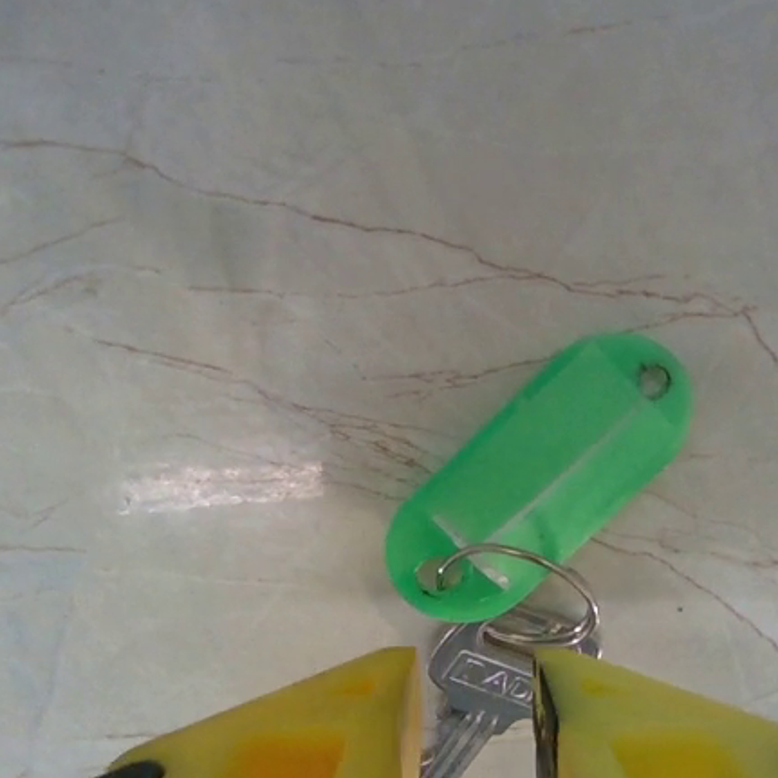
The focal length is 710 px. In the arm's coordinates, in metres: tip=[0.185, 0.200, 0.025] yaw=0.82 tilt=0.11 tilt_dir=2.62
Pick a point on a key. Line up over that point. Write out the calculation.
Key: at (482, 676)
Going straight down, the gripper lands at: (477, 623)
Offset right in the picture ≈ 0.001 m
Offset up in the picture ≈ -0.010 m
Picture right, in the arm's axes = (cos(yaw), sin(yaw)) = (cos(0.82), sin(0.82)) = (0.682, 0.731)
Picture up, in the arm's axes = (-sin(yaw), cos(yaw)) = (-0.731, 0.682)
Move = offset right × picture right + offset up × picture up = 0.001 × (0.682, 0.731) + (-0.010) × (-0.731, 0.682) = (0.008, -0.006) m
New position = tip + move = (0.185, 0.200) + (0.008, -0.006) = (0.193, 0.194) m
Distance to move = √(0.008² + (-0.006)²) = 0.010 m
Lined up already (within 0.02 m)? 0.010 < 0.02, so yes
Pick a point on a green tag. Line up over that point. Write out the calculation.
Green tag: at (587, 434)
Going straight down, the gripper lands at: (477, 623)
Offset right in the picture ≈ 0.015 m
Offset up in the picture ≈ 0.031 m
Picture right, in the arm's axes = (cos(yaw), sin(yaw)) = (cos(0.82), sin(0.82)) = (0.682, 0.731)
Picture up, in the arm's axes = (-sin(yaw), cos(yaw)) = (-0.731, 0.682)
Move = offset right × picture right + offset up × picture up = 0.015 × (0.682, 0.731) + 0.031 × (-0.731, 0.682) = (-0.012, 0.032) m
New position = tip + move = (0.185, 0.200) + (-0.012, 0.032) = (0.173, 0.232) m
Distance to move = √((-0.012)² + 0.032²) = 0.034 m
Lined up already (within 0.02 m)? 0.034 ≥ 0.02, so no
